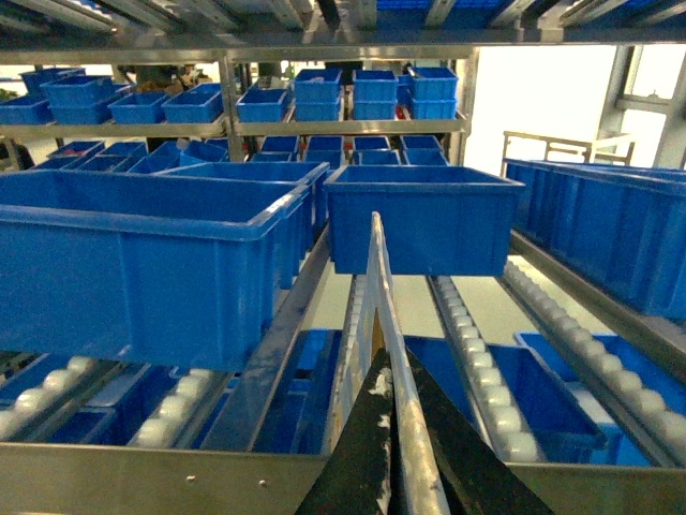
[request] farther from camera: pixel column 563, row 347 or pixel column 354, row 23?
[reply] Pixel column 354, row 23 lies farther out.
[request] Guess how far pixel column 315, row 498 is from the lens.
[reply] About 60 mm from the camera.
[request] Looking at this photo, what's the depth of pixel column 124, row 40?
[reply] Maybe 1071 mm.
[request] Figure out whether pixel column 205, row 294 or pixel column 431, row 275 is nearer the camera.
[reply] It's pixel column 205, row 294.
[request] How far off is pixel column 315, row 498 from pixel column 218, row 395?
[reply] I'd say 415 mm.
[request] Along the viewing direction, how far away is pixel column 218, row 395?
[reply] 441 mm or so.
[request] What is the Euclidean distance between pixel column 205, row 294 and pixel column 354, row 23?
[reply] Best guess: 815 mm.
